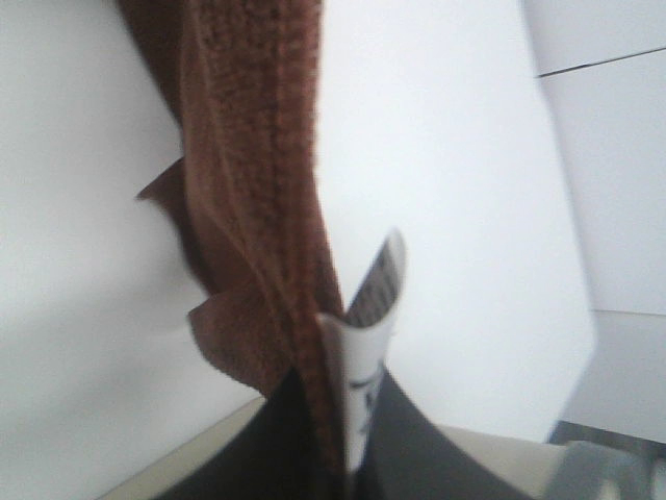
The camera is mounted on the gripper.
the spot at pixel [26, 347]/the spot at pixel [431, 199] farther from lens - the spot at pixel [431, 199]
the spot at pixel [92, 252] depth value - 26 centimetres
lens-to-spot at pixel [558, 318] distance - 63 centimetres
the spot at pixel [379, 217] z-depth - 43 centimetres
the spot at pixel [431, 184] depth - 47 centimetres
the spot at pixel [28, 342] distance from viewpoint - 23 centimetres
